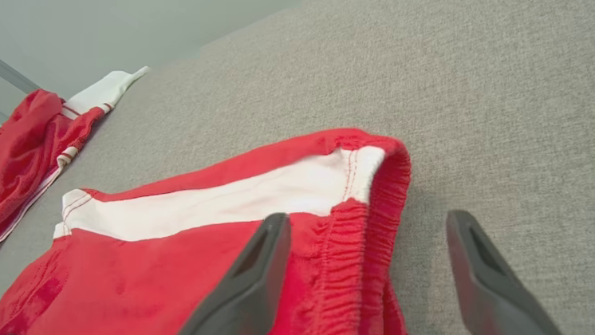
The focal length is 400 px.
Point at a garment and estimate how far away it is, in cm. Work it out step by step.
Position in the image: (18, 162)
Opposite edges: (0, 127), (58, 175)
Span in pixels = sqrt((58 - 0)^2 + (175 - 127)^2) = 75 px
Actual span ≈ 7.7 cm
Distance = focal length * actual span / span in pixels = 400 * 7.7 / 75 = 41.1 cm
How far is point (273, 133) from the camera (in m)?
0.265
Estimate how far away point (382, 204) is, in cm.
17.8
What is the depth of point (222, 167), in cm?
24.8
